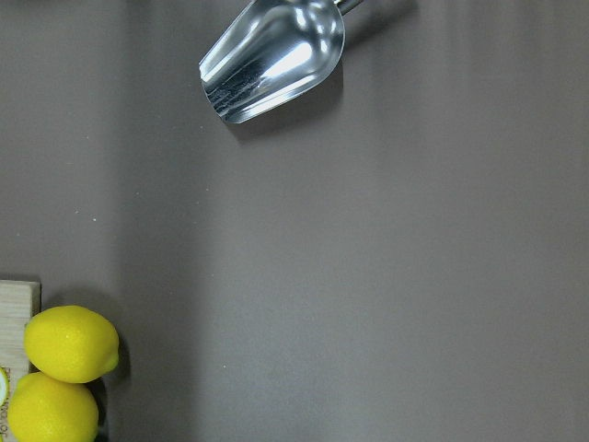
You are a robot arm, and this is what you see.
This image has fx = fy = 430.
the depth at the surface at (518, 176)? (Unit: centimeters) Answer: 42.7
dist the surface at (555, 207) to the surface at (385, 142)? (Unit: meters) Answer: 0.184
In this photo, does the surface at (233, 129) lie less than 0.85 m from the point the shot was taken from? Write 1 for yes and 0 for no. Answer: 1
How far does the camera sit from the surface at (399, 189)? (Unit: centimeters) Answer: 42.8
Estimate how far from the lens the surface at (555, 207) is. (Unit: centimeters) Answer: 42.8
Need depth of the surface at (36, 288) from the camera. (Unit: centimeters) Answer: 42.5
